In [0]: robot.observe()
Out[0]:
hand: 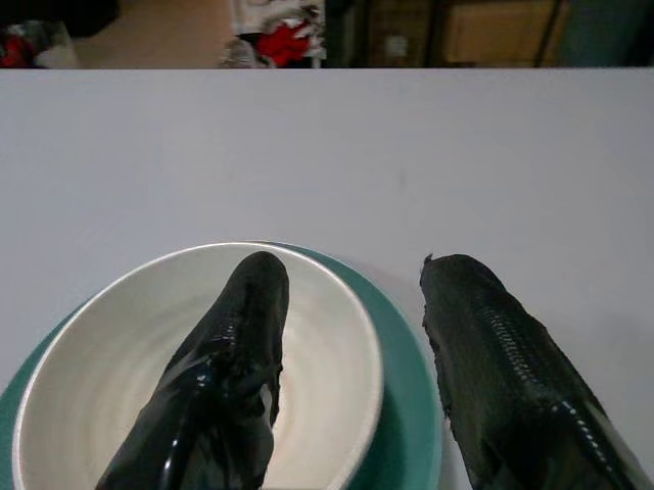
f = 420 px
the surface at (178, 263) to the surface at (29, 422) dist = 8.5 centimeters
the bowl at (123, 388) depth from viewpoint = 19.1 centimeters
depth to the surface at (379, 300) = 21.0 centimeters
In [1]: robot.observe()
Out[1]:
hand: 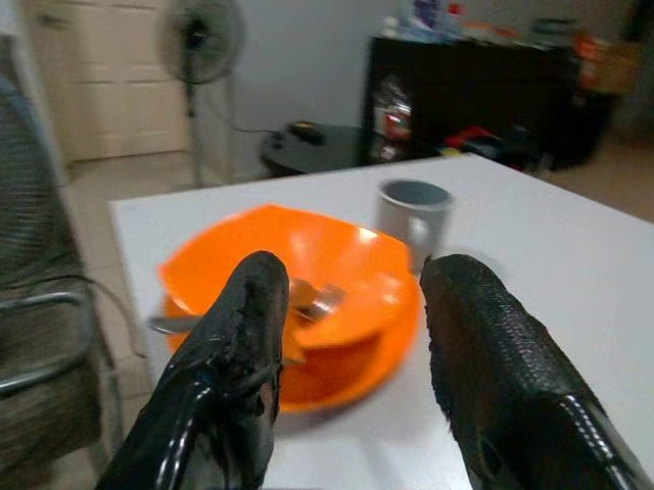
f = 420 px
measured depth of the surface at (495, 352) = 6.3 centimeters
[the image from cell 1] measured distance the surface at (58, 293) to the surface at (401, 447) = 73.8 centimeters
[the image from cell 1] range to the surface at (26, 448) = 59.6 centimeters
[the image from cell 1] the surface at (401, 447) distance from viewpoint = 29.1 centimeters
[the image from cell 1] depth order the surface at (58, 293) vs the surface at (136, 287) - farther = The surface at (58, 293)
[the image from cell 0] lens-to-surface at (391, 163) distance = 37.1 centimeters
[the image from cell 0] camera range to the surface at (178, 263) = 20.5 centimeters
